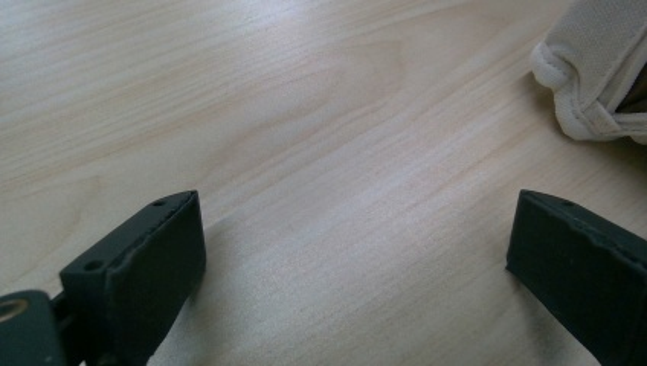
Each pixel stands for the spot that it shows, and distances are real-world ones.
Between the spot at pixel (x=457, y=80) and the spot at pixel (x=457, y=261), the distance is 7.6cm.
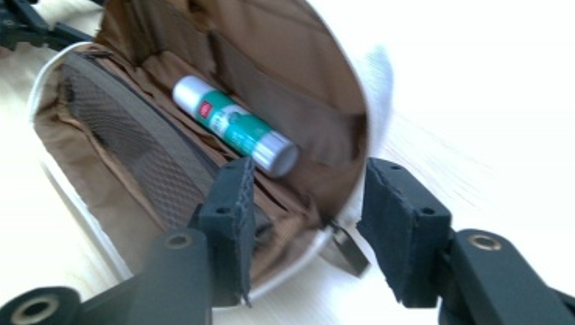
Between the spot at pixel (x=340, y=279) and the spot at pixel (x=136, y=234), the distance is 11.7cm.
